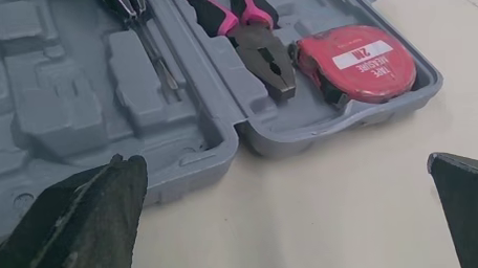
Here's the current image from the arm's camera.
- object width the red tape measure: 0.07 m
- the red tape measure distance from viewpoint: 0.23 m
